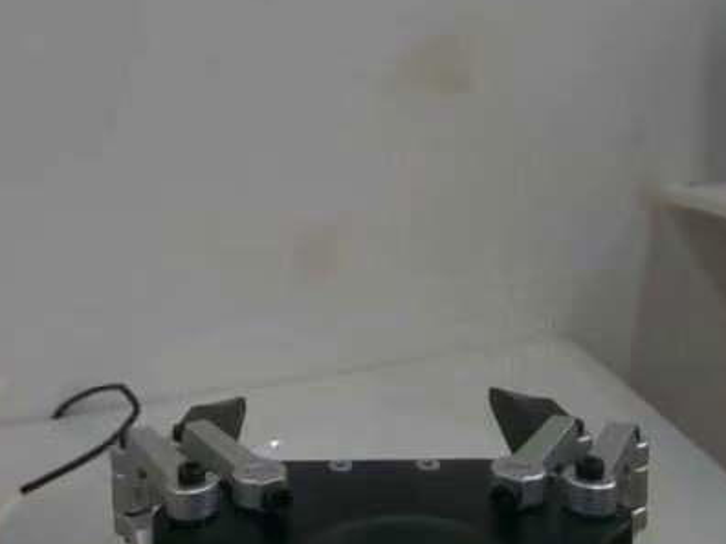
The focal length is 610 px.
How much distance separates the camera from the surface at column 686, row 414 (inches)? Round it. About 29 in.
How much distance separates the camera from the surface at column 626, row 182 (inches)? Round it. About 26 in.
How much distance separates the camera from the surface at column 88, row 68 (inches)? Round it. About 23 in.
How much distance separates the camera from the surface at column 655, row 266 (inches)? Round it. About 27 in.
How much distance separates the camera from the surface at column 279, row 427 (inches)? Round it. About 23 in.
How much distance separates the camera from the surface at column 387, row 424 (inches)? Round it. About 22 in.
